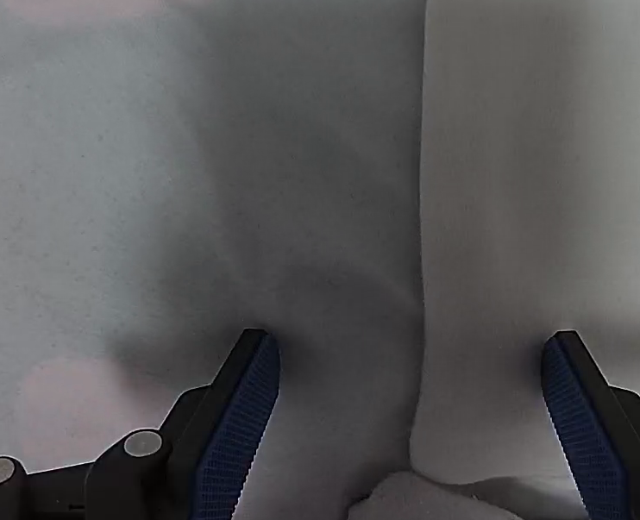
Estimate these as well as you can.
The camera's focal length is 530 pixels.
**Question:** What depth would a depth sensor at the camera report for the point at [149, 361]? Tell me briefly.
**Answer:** Its depth is about 4.8 inches.

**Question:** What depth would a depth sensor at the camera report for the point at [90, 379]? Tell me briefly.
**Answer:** Its depth is about 5.0 inches.

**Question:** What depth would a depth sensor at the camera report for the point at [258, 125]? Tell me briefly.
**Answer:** Its depth is about 4.0 inches.

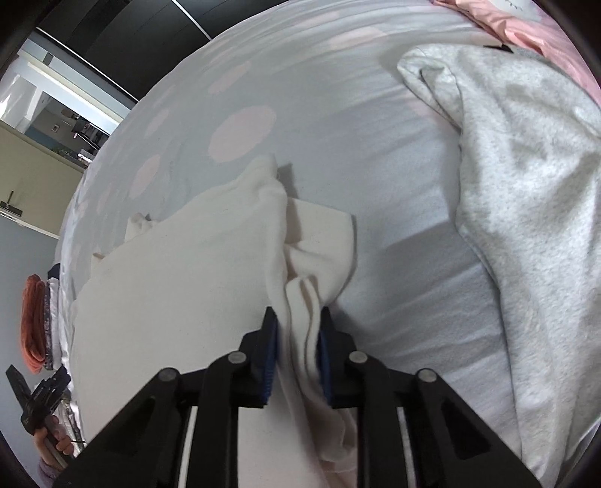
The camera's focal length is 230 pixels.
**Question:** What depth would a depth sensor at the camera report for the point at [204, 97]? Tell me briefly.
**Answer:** Its depth is about 9.8 inches.

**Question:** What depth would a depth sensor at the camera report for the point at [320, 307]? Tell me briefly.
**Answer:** Its depth is about 4.4 inches.

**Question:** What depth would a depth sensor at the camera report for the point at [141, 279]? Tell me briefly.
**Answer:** Its depth is about 7.0 inches.

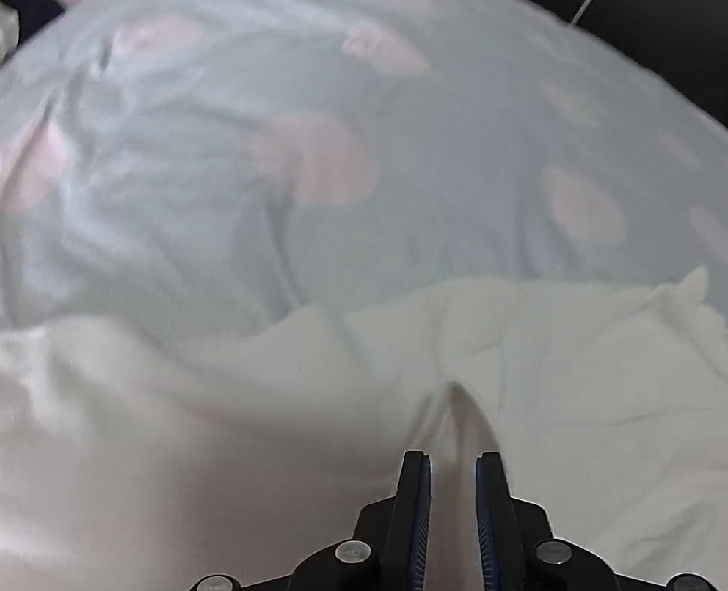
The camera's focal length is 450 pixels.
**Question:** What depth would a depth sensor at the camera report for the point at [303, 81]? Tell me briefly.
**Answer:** Its depth is about 10.4 inches.

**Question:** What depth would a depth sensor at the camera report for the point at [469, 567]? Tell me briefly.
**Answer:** Its depth is about 5.0 inches.

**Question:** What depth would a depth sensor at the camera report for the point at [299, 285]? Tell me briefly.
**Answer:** Its depth is about 7.2 inches.

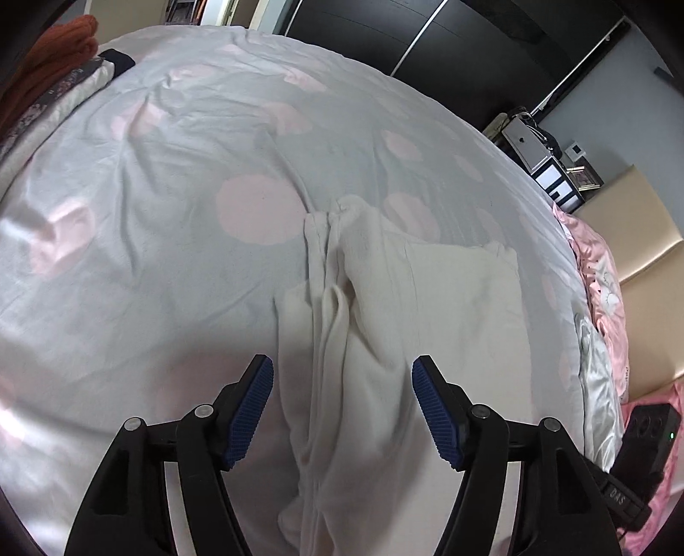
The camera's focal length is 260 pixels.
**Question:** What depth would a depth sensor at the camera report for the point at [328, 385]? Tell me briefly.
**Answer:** Its depth is about 4.7 inches.

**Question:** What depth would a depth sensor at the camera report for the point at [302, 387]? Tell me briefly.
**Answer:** Its depth is about 5.4 inches.

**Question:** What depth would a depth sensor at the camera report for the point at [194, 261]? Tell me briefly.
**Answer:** Its depth is about 5.9 inches.

